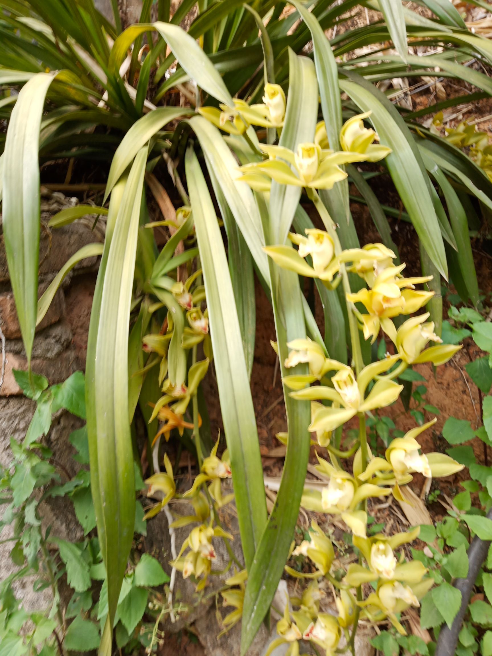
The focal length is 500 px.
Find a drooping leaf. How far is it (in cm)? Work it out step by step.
Position in the image: (286, 332)
Endpoints: (245, 649), (300, 57)
Span in the image = sqrt((300 - 245)^2 + (649 - 57)^2) = 595 px
True span ≈ 41.8 cm
Depth = focal length * true span / span in the image = 500 * 41.8 / 595 = 35.1 cm
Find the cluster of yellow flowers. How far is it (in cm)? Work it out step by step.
Position in the image: (201, 515)
Endpoints: (199, 590), (217, 440)
Span in the image = sqrt((217 - 199)^2 + (590 - 440)^2) = 151 px
True span ≈ 14.5 cm
Depth = focal length * true span / span in the image = 500 * 14.5 / 151 = 48.0 cm
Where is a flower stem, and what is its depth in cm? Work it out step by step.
Position in the image: (344, 278)
Endpoints: (314, 189), (361, 369)
Span in the image = sqrt((361 - 314)^2 + (369 - 189)^2) = 186 px
True span ≈ 13.4 cm
Depth = focal length * true span / span in the image = 500 * 13.4 / 186 = 36.0 cm
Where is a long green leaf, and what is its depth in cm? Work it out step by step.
Position in the image: (231, 365)
Endpoints: (191, 152), (250, 565)
Span in the image = sqrt((250 - 191)^2 + (565 - 152)^2) = 417 px
True span ≈ 31.5 cm
Depth = focal length * true span / span in the image = 500 * 31.5 / 417 = 37.8 cm
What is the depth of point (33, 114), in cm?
42.6
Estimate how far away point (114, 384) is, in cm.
39.2
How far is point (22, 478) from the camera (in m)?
0.470
